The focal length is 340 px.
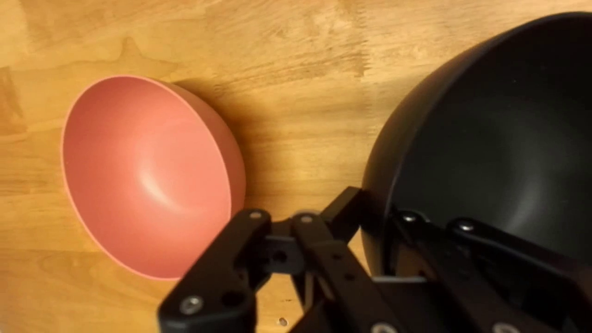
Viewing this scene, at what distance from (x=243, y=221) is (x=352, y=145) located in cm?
16.3

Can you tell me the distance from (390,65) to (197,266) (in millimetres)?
203

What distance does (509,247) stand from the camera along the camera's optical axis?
0.109 m

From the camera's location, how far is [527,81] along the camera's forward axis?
166 millimetres

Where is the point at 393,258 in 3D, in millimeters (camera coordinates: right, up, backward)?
(39, -37, -137)

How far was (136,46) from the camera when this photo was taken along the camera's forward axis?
321 millimetres

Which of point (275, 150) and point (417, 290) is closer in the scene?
point (417, 290)

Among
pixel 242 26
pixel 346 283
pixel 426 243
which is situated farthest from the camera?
pixel 242 26

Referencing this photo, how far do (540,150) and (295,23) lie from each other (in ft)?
0.606

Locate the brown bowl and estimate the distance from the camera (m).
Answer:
[152, 157], 0.339 m

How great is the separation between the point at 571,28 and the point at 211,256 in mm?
166

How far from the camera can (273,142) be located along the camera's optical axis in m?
0.294

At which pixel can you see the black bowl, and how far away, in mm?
(499, 139), 186 mm

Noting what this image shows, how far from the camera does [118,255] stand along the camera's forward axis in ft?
1.024

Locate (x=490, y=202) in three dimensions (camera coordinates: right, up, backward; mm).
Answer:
(110, -20, -194)

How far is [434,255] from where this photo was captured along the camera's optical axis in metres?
0.098

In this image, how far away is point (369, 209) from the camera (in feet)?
0.478

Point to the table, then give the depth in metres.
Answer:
(296, 116), 0.281 metres

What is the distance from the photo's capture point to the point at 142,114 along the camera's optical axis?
31.4 cm

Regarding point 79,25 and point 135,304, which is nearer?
point 79,25
